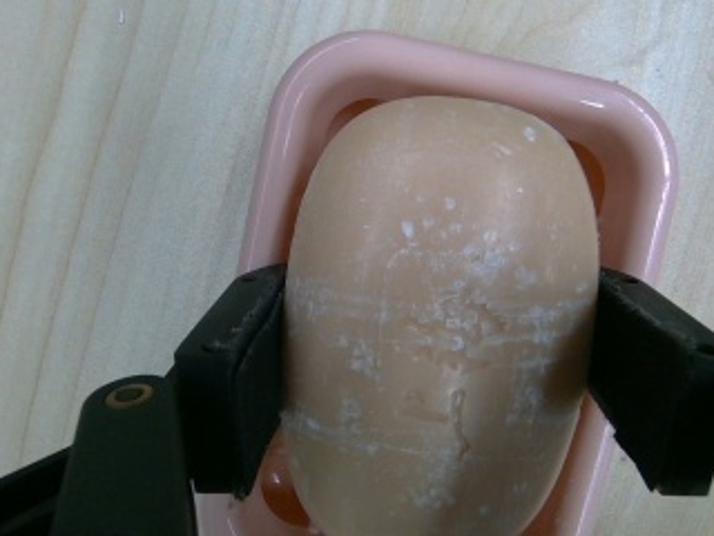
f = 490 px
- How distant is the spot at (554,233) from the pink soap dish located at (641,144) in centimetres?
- 4.5 centimetres
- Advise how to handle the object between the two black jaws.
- Grip gently but securely by its sides.
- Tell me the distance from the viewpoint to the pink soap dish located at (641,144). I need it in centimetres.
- 10.0 centimetres
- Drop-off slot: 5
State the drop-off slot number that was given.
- Slot 5
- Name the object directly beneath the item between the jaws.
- It is a pink soap dish.
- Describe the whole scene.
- A worn, tan bar of soap sits in a pink dish on a light wood-grain surface. Two black gripper jaws are positioned on either side of the soap, which has white marks and small dents on its top.
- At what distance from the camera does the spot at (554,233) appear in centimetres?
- 7.4 centimetres
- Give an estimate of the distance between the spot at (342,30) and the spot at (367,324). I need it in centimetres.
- 8.8 centimetres
